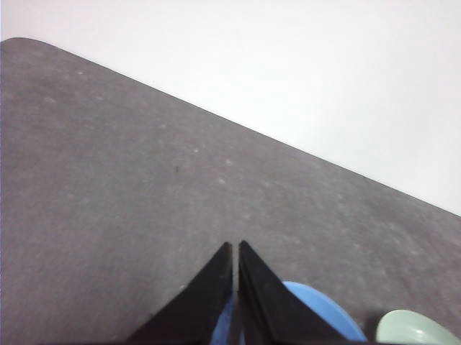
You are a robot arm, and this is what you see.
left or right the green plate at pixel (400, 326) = Right
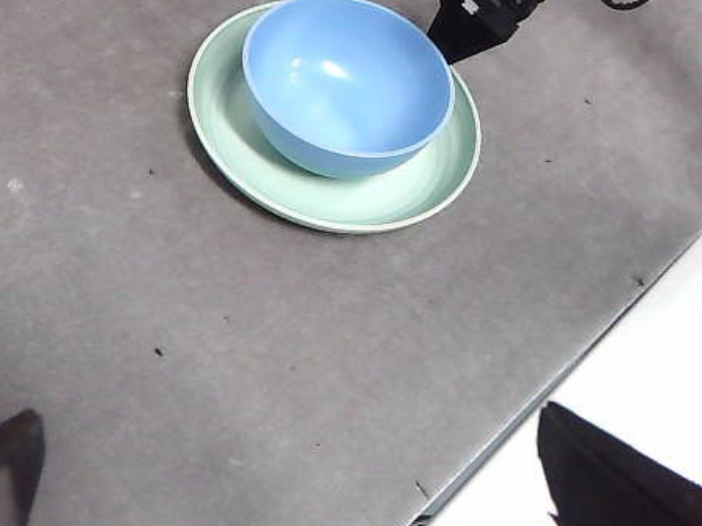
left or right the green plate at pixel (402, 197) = Right
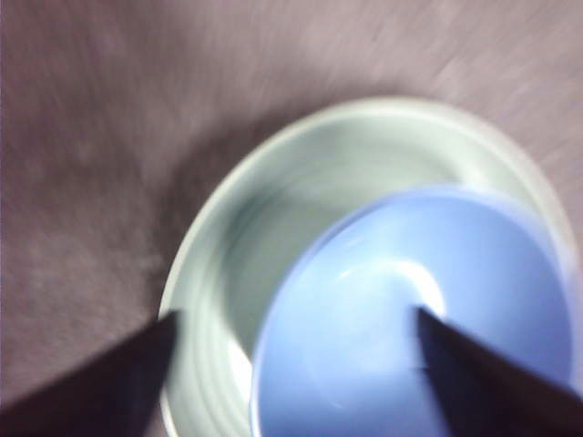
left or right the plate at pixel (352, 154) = Right
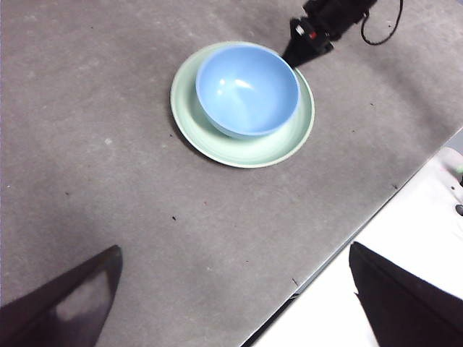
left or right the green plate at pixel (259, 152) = Right
